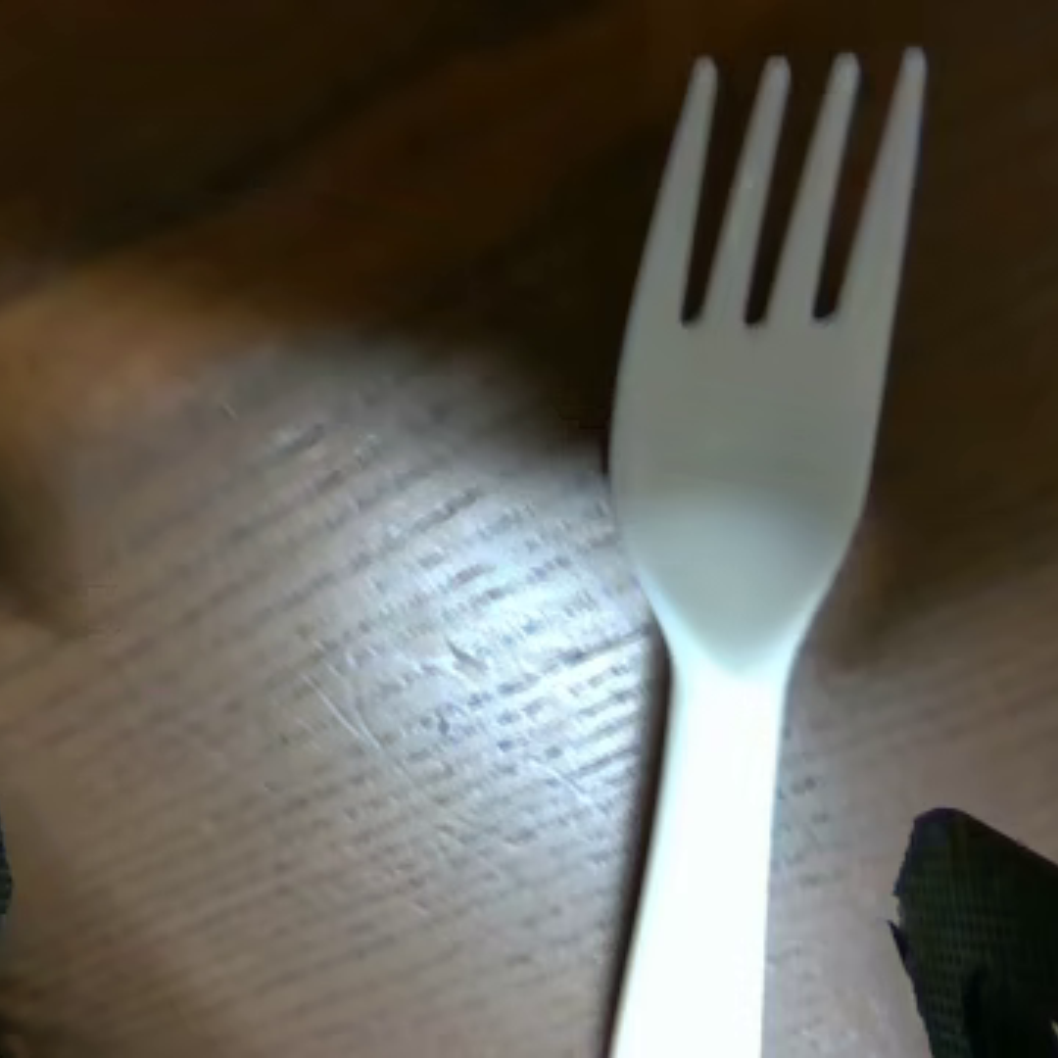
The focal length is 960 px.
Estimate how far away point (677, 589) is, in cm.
10.3
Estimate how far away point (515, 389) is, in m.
0.098
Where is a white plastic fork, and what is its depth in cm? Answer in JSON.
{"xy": [742, 439], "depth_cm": 9.9}
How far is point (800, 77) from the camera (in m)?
0.085
